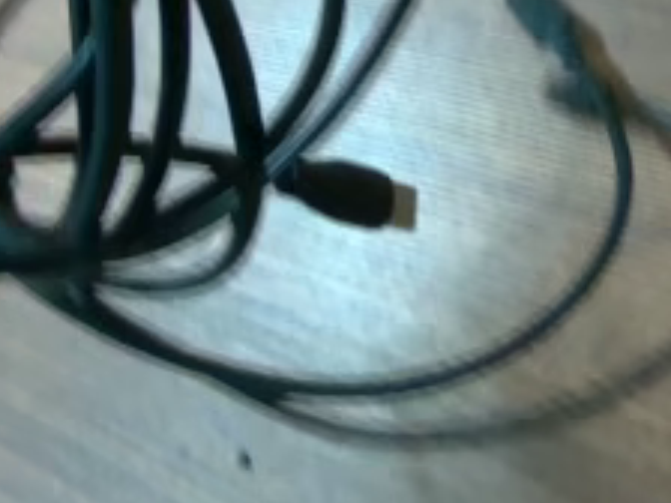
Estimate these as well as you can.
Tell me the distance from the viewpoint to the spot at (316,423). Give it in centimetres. 28.6 cm.
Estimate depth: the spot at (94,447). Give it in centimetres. 32.7 cm.
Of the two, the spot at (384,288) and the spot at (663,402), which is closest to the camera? The spot at (663,402).
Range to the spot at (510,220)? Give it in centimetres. 26.8 cm.
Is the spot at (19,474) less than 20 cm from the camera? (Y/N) N.
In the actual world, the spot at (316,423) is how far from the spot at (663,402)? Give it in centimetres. 10.0 cm.
